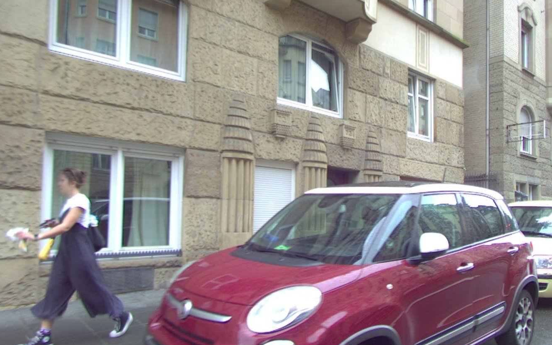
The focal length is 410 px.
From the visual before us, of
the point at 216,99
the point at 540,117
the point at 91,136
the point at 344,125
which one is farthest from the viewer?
the point at 540,117

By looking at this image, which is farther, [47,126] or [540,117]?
[540,117]

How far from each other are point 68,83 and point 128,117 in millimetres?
865

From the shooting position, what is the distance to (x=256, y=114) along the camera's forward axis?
7.72 metres

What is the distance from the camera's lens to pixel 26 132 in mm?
5463

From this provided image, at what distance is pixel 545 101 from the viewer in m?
17.0

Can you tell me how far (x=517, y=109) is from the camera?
15120mm

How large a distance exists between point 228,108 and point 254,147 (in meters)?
0.80

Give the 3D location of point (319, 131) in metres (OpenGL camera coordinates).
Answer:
(0.91, 0.81, -8.56)

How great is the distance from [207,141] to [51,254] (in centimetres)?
338

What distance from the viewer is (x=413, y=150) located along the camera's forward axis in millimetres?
10803

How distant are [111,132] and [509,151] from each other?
45.2 feet

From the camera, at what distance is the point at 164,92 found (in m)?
6.62

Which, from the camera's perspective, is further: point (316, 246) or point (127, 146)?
point (127, 146)

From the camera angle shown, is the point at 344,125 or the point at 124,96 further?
the point at 344,125

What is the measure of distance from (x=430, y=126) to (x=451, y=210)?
342 inches

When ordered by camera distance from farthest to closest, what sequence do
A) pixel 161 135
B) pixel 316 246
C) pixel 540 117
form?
1. pixel 540 117
2. pixel 161 135
3. pixel 316 246

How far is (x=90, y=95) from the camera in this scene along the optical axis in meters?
5.96

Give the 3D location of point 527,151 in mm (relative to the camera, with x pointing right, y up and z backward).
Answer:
(9556, 783, -15392)

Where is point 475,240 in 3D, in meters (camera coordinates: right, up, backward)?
(1.70, -0.55, -3.44)

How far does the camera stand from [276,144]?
26.1 ft

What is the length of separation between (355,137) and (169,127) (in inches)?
171

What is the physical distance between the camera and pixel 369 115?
9.75 metres
